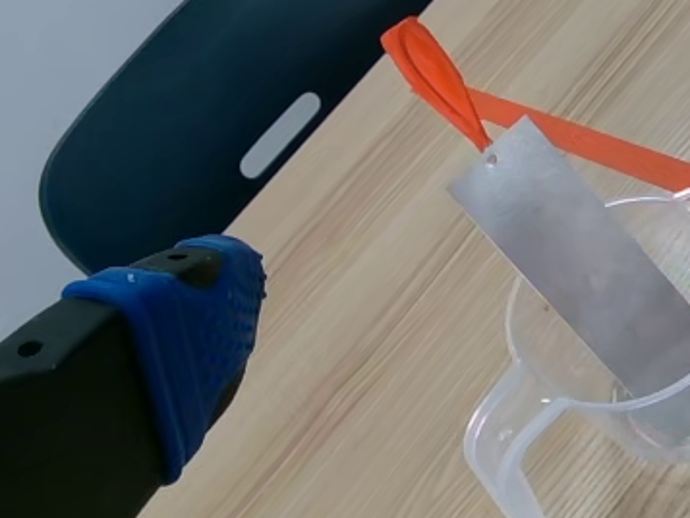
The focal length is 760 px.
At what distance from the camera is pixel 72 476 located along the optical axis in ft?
0.286

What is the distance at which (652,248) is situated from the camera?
0.975 feet

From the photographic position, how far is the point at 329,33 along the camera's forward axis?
0.757 metres

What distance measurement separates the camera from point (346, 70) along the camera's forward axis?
77.5 cm

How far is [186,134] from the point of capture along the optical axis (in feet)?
2.455

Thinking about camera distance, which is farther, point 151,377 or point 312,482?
point 312,482

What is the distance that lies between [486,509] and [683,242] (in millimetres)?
155

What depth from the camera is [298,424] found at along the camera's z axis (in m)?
0.454

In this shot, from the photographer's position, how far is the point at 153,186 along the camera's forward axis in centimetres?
73.6

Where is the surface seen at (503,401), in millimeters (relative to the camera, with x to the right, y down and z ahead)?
(60, 54, 280)

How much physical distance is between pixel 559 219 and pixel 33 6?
1.081m

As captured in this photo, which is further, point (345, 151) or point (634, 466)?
point (345, 151)

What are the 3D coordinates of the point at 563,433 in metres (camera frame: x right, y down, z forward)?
(0.103, 0.083, 0.346)

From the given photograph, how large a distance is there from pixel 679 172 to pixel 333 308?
0.745 feet

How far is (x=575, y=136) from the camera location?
0.453 metres

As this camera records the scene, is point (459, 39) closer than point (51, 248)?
Yes

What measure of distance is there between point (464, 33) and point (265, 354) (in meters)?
0.288
